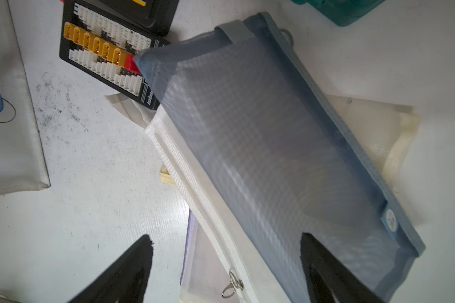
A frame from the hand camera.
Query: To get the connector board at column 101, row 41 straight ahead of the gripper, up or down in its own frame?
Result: up
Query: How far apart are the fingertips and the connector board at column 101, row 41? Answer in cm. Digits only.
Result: 21.7
